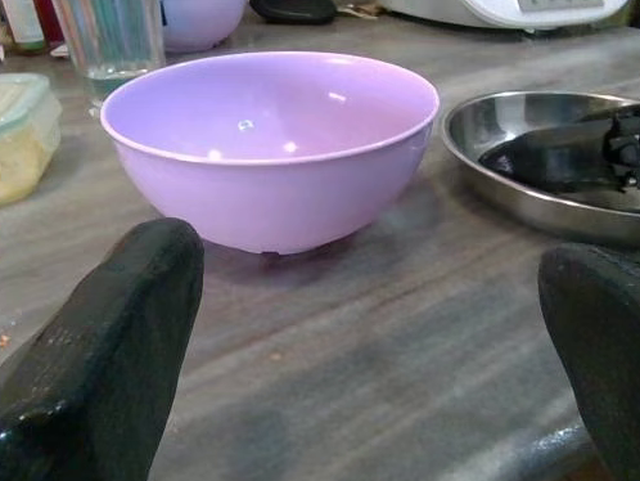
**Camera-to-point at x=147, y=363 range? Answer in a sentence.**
I'd estimate 7.2 cm.

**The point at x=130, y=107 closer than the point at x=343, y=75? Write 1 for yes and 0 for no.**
1

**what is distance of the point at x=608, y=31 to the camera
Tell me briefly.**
Looks like 59.1 cm.

